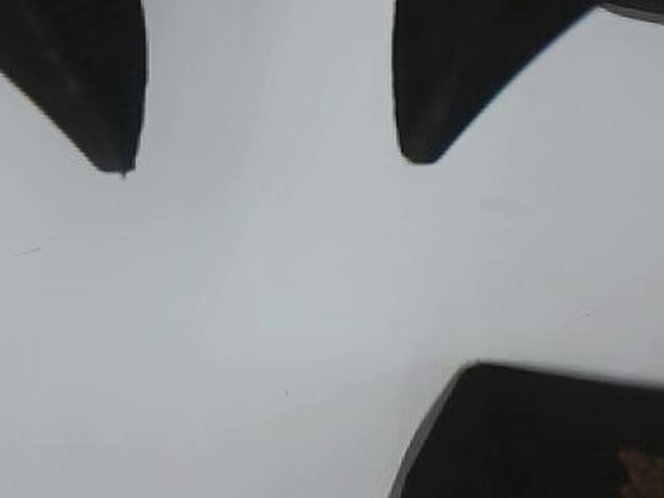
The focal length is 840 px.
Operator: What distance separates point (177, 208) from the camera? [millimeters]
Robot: 397mm
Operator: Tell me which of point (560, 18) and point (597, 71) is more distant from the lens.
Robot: point (597, 71)
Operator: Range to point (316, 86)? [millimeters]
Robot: 368mm
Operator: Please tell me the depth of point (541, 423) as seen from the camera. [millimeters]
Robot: 440mm
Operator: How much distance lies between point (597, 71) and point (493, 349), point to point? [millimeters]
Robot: 154mm
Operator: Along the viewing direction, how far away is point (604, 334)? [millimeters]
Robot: 451mm
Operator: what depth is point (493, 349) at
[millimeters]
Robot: 454mm
